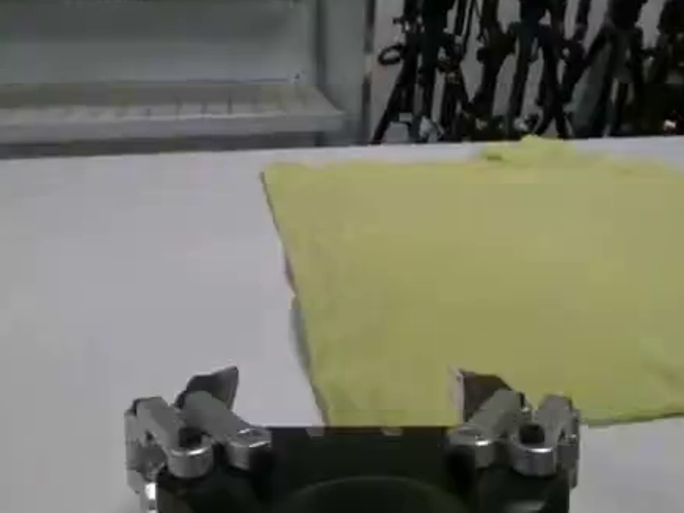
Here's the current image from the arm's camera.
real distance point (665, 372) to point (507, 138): 1171 mm
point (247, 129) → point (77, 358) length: 853 mm
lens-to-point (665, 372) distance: 310 mm
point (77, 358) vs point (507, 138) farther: point (507, 138)
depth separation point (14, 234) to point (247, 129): 650 mm
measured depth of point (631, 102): 1460 mm
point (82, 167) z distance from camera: 585 mm
